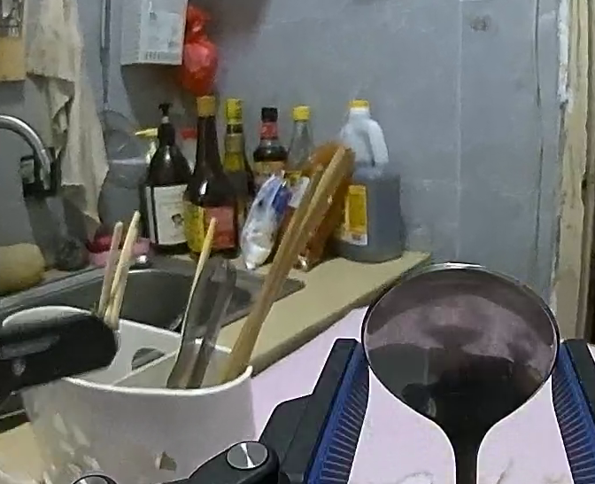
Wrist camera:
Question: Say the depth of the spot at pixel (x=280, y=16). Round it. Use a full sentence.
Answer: Relative to the camera, the spot at pixel (x=280, y=16) sits at a depth of 99 centimetres.

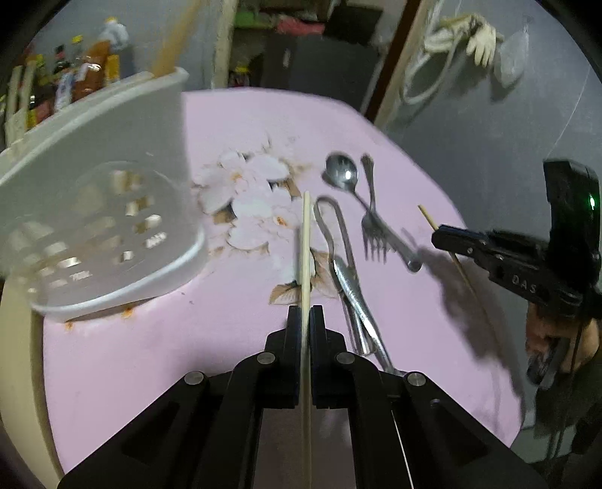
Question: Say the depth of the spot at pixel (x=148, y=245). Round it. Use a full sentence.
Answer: Relative to the camera, the spot at pixel (x=148, y=245) sits at a depth of 11 centimetres.

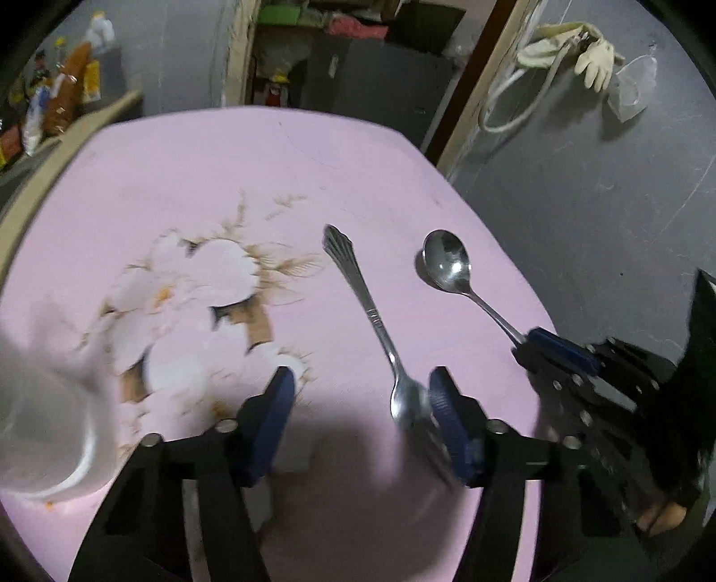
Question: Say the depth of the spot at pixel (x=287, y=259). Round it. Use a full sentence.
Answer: Relative to the camera, the spot at pixel (x=287, y=259) sits at a depth of 17 centimetres.

